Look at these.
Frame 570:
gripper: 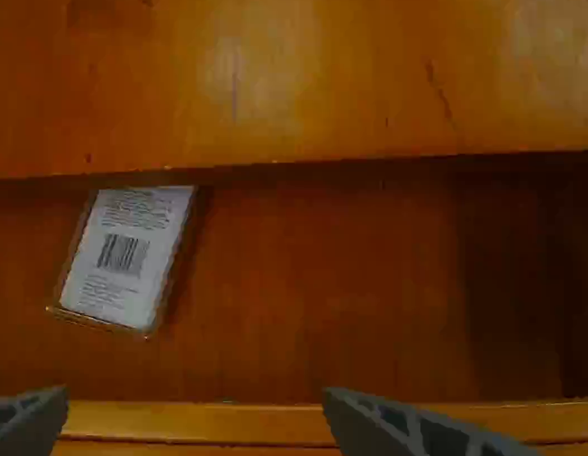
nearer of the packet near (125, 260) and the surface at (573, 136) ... surface at (573, 136)
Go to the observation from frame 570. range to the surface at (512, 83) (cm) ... 20.9
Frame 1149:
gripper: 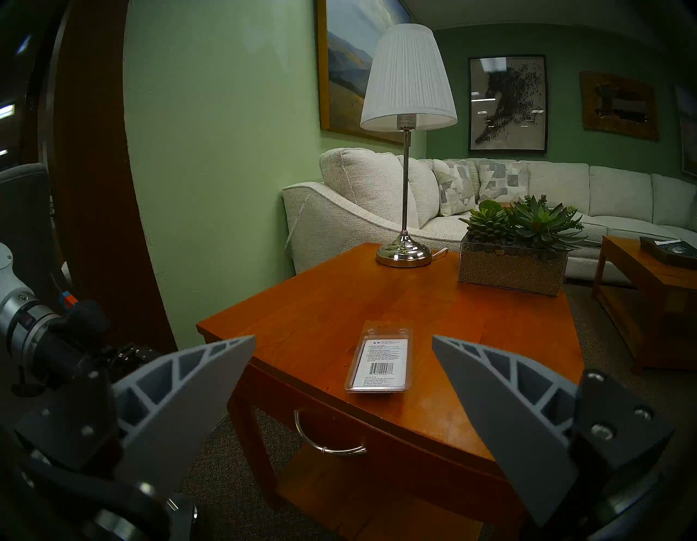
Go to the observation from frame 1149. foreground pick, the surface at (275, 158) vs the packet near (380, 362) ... packet near (380, 362)
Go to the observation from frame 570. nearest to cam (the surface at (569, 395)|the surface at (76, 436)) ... surface at (76, 436)
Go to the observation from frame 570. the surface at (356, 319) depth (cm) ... 28.3
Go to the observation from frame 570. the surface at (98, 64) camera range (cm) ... 21.5
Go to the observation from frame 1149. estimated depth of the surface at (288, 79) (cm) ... 102.6
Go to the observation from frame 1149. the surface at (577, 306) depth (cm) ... 154.3
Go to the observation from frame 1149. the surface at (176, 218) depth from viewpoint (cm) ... 74.4
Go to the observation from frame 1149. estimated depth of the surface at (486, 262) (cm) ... 51.7
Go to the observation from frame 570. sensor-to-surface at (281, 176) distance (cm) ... 21.1
